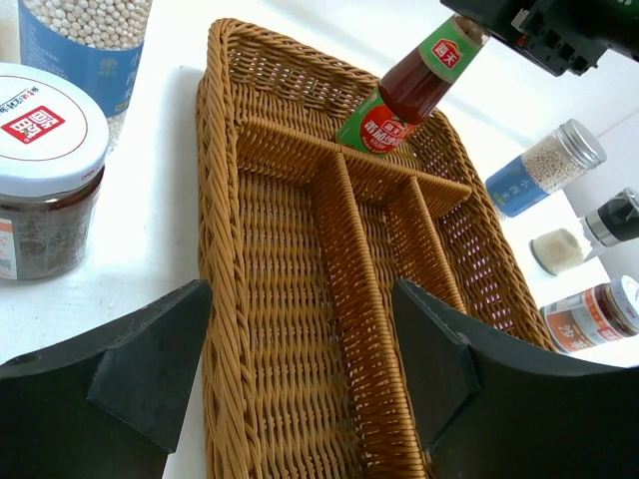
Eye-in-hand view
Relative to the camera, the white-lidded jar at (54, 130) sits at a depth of sixteen centimetres.
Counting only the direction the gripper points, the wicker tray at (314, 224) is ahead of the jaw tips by fourteen centimetres.
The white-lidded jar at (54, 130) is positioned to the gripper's left.
